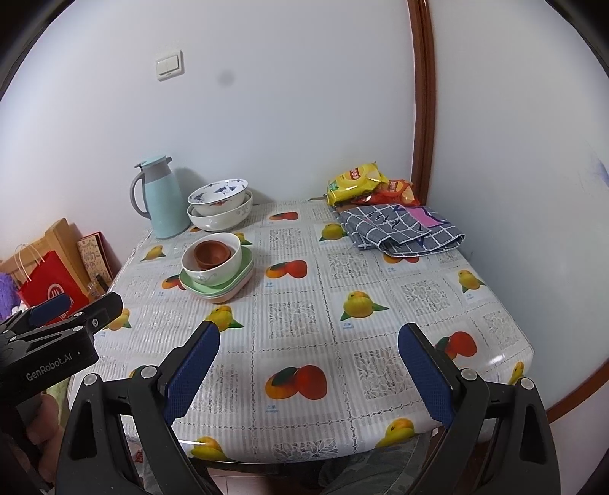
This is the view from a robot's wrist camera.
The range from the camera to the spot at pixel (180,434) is 21.2cm.
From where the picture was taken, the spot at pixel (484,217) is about 50.3cm away.
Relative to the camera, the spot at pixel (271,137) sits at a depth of 64.2cm.
